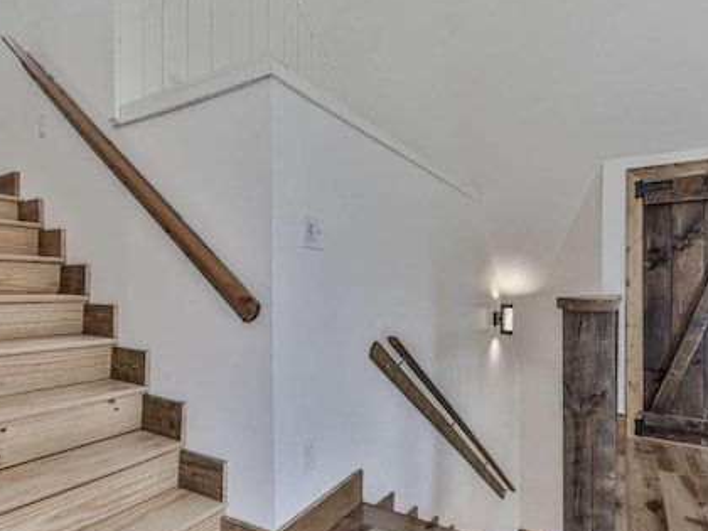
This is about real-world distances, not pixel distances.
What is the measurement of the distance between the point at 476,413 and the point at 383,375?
1628mm

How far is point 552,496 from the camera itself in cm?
374

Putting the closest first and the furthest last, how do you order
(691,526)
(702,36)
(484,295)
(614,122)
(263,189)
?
(263,189) → (691,526) → (702,36) → (614,122) → (484,295)

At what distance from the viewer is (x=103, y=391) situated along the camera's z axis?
5.12 ft

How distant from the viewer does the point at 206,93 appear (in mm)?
1585

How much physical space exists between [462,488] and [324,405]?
194cm

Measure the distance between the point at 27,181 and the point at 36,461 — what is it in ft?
5.18

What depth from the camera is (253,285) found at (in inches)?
57.4

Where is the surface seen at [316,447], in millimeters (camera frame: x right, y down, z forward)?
(-137, 638, 1617)

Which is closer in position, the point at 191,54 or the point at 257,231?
the point at 257,231

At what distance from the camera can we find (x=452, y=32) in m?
2.60

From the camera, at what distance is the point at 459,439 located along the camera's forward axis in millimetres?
2845

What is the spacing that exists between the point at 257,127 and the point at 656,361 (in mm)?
2882

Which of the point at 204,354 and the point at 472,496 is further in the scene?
the point at 472,496

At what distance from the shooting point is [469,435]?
3.12 m

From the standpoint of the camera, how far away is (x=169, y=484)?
1.53 meters

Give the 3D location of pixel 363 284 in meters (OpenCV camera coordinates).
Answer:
(0.03, 0.08, 1.97)

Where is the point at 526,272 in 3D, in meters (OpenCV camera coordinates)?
(1.31, 0.06, 3.73)

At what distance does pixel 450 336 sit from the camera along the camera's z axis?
2981mm

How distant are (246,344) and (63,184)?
1349 mm

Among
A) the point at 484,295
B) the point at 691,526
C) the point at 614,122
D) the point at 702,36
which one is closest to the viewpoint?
the point at 691,526

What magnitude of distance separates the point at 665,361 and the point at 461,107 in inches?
78.9

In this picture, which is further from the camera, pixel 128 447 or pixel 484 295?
pixel 484 295
